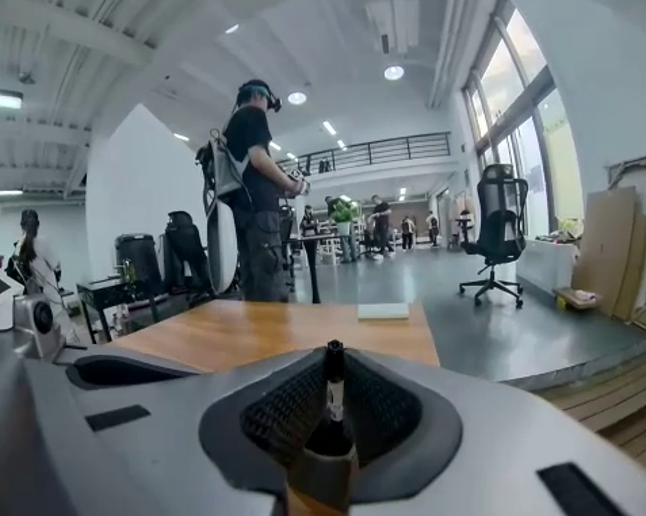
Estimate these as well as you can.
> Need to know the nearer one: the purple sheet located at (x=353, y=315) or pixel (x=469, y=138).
Not visible.
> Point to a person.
(x=259, y=195)
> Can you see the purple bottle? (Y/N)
N.
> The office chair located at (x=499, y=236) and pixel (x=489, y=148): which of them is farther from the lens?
Pixel (x=489, y=148).
